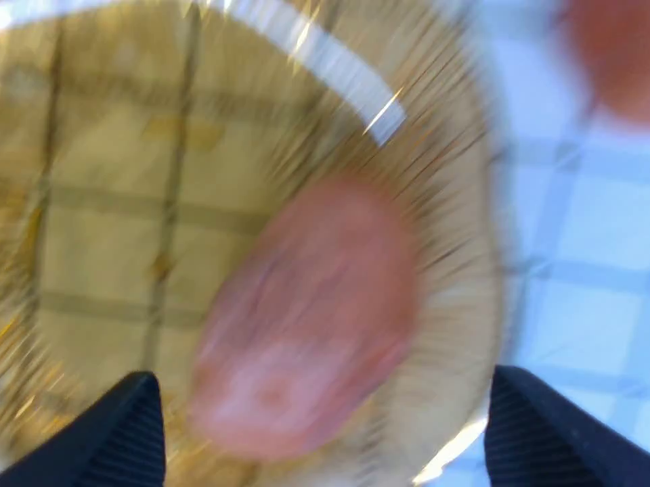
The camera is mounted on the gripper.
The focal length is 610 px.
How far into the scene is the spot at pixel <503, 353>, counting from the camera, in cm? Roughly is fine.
Its depth is about 25 cm.
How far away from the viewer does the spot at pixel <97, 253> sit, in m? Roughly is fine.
Around 0.23 m.
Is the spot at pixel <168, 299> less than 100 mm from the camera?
nope
